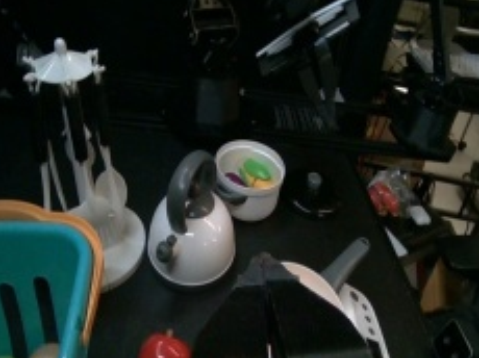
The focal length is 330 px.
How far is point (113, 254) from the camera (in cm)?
42.2
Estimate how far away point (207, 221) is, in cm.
41.1
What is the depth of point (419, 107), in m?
0.734
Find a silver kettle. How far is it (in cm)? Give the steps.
Position in the image: (192, 221)
Edges: (153, 218), (230, 218)
Apparent span = 230 - 153 = 77 px
Real span ≈ 9.8 cm
Depth = focal length · real span / apparent span = 330 · 9.8 / 77 = 42.0 cm
